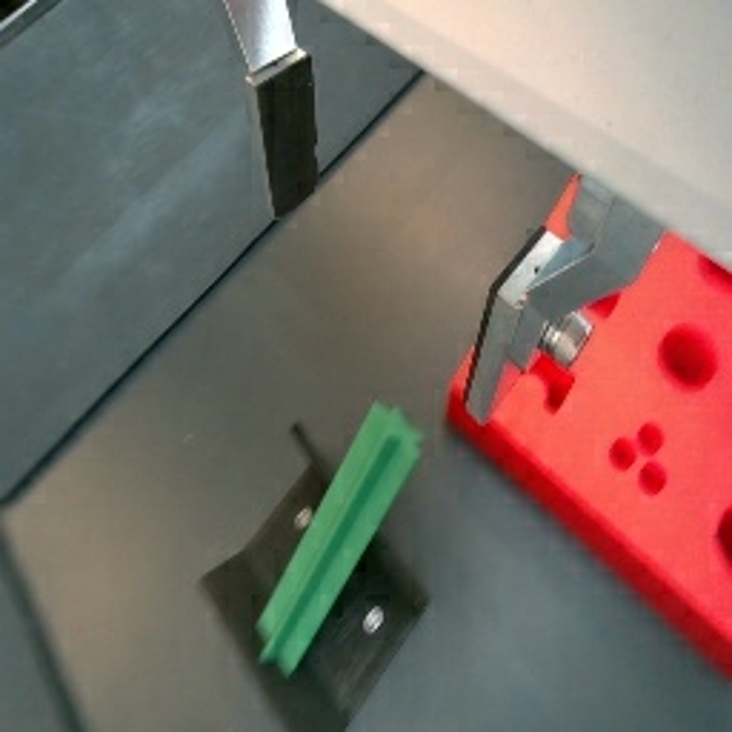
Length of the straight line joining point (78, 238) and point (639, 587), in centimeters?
47.8 cm
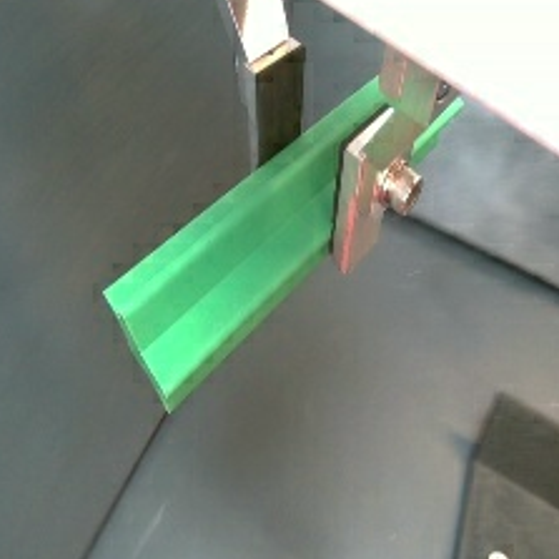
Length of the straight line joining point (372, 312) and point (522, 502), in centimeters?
14.6 cm
